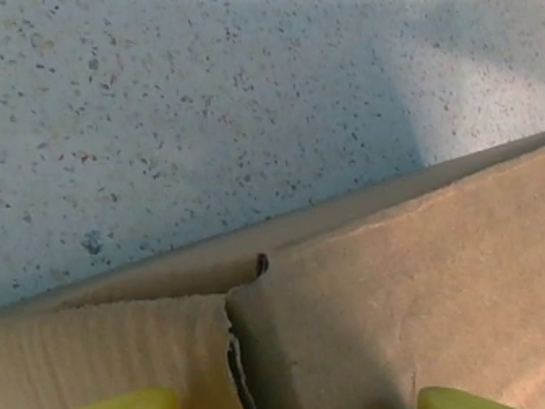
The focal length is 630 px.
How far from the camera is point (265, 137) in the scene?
0.308 m

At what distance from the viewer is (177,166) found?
0.271 meters

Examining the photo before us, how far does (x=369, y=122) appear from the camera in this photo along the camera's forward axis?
0.362m

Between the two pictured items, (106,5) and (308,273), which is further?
(106,5)

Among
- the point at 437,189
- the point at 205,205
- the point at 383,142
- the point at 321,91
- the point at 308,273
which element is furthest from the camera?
the point at 383,142

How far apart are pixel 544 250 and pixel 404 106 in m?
0.260

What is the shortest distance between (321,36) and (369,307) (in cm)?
27.2

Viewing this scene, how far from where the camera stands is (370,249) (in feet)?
0.338

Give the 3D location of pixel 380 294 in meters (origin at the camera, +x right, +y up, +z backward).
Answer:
(0.017, -0.014, -0.102)

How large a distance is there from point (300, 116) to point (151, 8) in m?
0.094

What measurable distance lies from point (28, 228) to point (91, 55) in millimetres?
74

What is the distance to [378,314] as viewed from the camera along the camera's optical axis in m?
0.100

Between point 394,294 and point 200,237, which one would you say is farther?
point 200,237

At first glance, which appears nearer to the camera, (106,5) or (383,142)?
(106,5)

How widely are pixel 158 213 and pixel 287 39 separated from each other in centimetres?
12.5

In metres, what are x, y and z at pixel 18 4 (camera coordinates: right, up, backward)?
(-0.095, 0.075, -0.236)

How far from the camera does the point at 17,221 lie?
223 mm

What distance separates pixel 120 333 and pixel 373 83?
0.985 ft

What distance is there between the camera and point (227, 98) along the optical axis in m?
0.296

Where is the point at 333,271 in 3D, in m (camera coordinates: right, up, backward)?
(0.009, -0.010, -0.096)

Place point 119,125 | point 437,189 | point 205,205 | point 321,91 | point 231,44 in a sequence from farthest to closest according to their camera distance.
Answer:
1. point 321,91
2. point 231,44
3. point 205,205
4. point 119,125
5. point 437,189

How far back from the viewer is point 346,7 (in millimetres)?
366

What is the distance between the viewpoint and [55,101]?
24.0 cm
